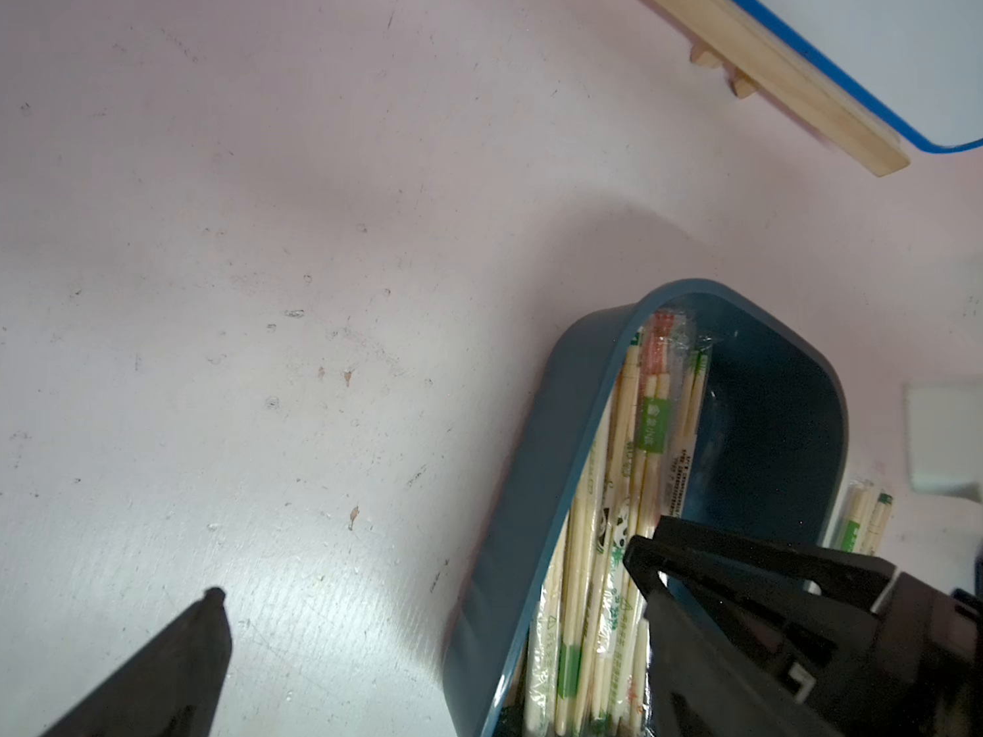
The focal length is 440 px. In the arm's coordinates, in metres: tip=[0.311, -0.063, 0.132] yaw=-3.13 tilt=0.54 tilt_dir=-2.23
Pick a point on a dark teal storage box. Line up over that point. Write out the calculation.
Dark teal storage box: pixel (768, 461)
Where the gripper would land: (342, 481)
Offset right in the picture ~ 0.245 m
Offset up in the picture ~ -0.006 m (measured parallel to the ground, though from here the point appears above the landing spot)
Picture right, in the arm's axes = (cos(yaw), sin(yaw)) = (cos(-3.13), sin(-3.13)) = (-1.000, -0.012)
Picture up, in the arm's axes = (-sin(yaw), cos(yaw)) = (0.012, -1.000)
Move = offset right * picture right + offset up * picture up = 0.245 * (-1.000, -0.012) + (-0.006) * (0.012, -1.000) = (-0.245, 0.003) m
New position = tip + move = (0.311, -0.063) + (-0.245, 0.003) = (0.066, -0.060) m
Length of the move = sqrt((-0.245)**2 + 0.003**2) = 0.245 m
Lined up to begin with (within 0.02 m)? 0.245 >= 0.02, so no
